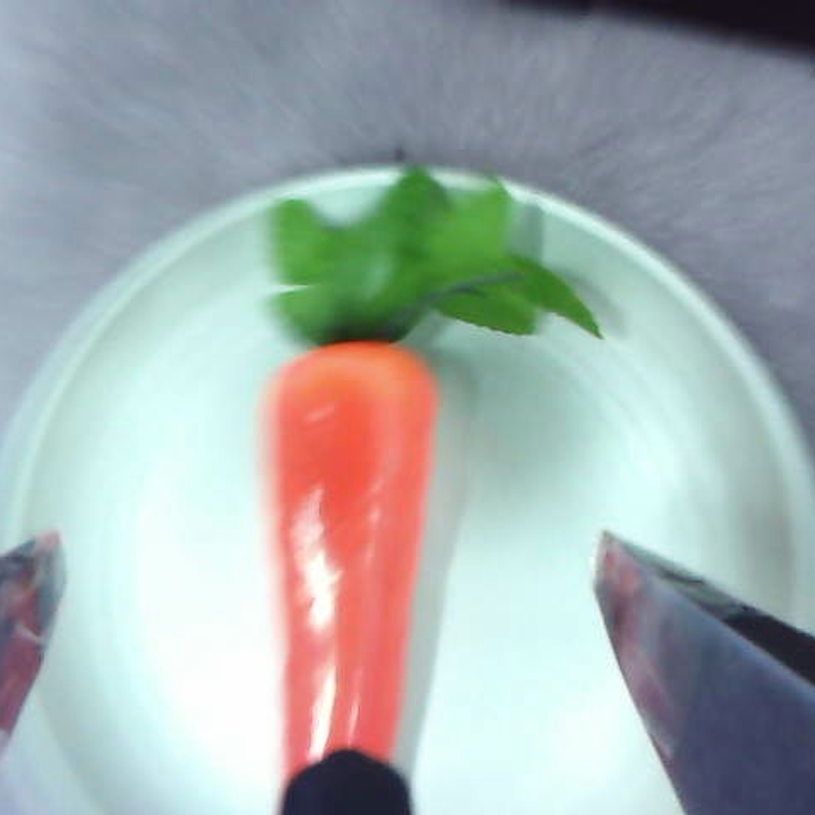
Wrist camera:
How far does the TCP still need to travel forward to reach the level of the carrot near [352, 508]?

3.8 cm.

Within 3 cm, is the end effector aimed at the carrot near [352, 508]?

Yes.

